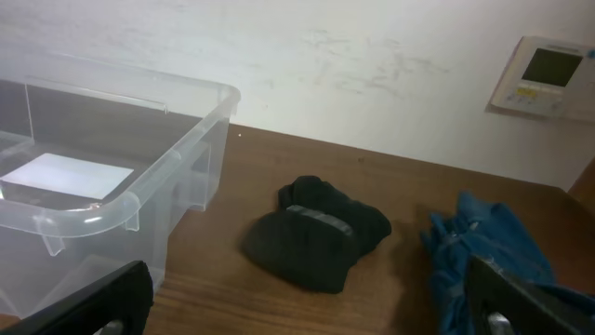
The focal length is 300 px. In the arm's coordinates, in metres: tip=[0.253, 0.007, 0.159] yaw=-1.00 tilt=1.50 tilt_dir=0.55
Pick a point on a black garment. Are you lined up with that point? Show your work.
Black garment: pixel (300, 243)
Spot straight below the gripper: below the picture
Error right in the picture ≈ 0.028 m
Error up in the picture ≈ 0.159 m
Picture right, in the arm's axes = (cos(yaw), sin(yaw)) = (cos(-1.00), sin(-1.00)) = (0.540, -0.841)
Picture up, in the arm's axes = (-sin(yaw), cos(yaw)) = (0.841, 0.540)
Move = error right × picture right + error up × picture up = 0.028 × (0.540, -0.841) + 0.159 × (0.841, 0.540) = (0.149, 0.062) m
Goal = tip + move = (0.253, 0.007) + (0.149, 0.062) = (0.402, 0.069) m
Distance to move = √(0.149² + 0.062²) = 0.161 m
Lined up (within 0.02 m)? 0.161 ≥ 0.02, so no
